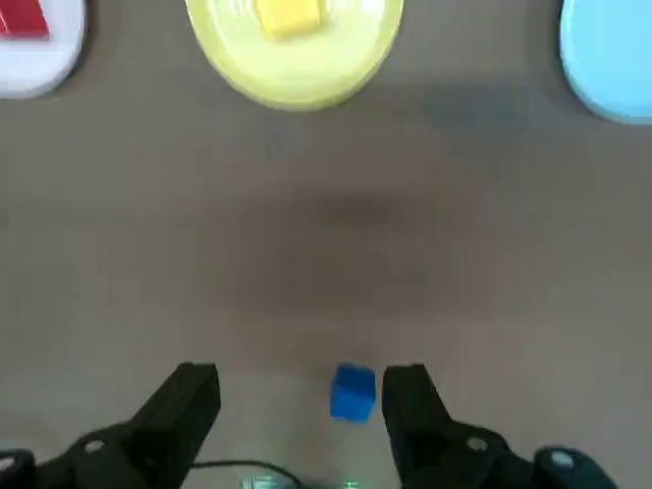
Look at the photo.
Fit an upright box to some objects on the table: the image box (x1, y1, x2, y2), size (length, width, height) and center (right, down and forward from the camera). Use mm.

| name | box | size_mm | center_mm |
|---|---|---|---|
| blue cube | [330, 364, 376, 423] | [55, 46, 50] | [36, 189, 504] |

